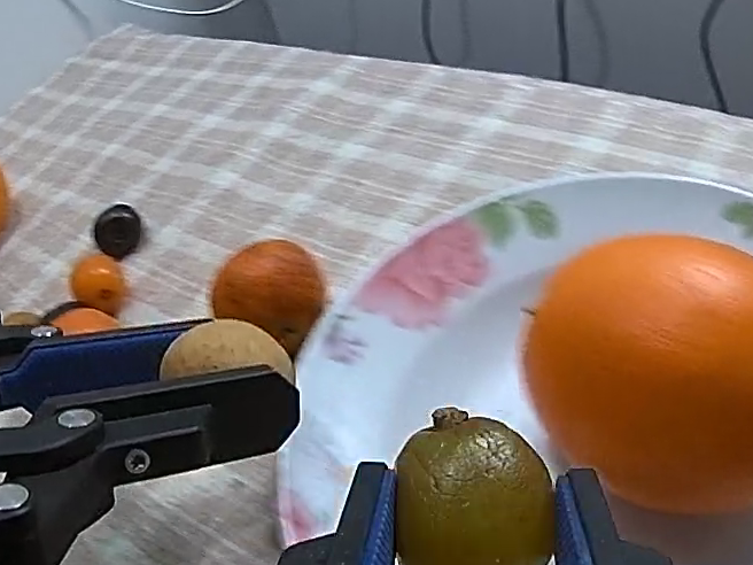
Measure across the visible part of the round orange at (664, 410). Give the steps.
Physical size ≈ 6.1 cm
Opposite edges: (634, 503), (721, 244)
Apparent size = √((721 − 634)² + (503 − 244)²) = 273 px
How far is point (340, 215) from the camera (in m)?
0.284
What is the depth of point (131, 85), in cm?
40.1
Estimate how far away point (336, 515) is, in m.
0.166
